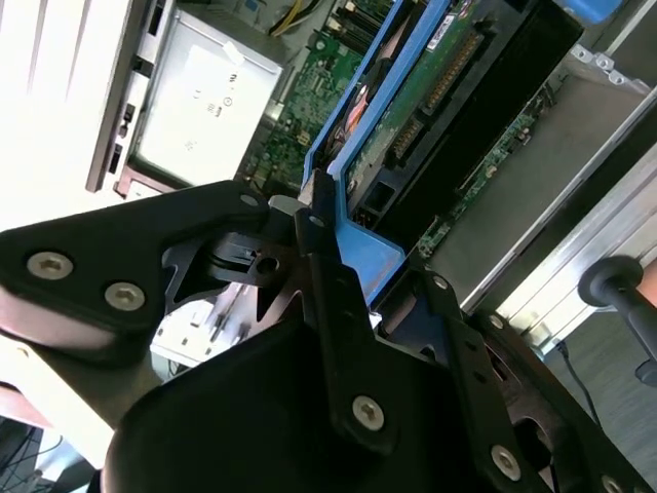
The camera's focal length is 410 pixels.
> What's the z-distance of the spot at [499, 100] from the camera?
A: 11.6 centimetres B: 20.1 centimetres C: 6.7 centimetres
A
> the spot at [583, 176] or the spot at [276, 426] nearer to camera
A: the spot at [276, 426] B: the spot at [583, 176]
A
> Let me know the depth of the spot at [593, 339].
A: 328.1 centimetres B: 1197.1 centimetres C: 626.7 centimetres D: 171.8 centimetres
D
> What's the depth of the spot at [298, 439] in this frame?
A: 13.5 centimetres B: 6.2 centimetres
B
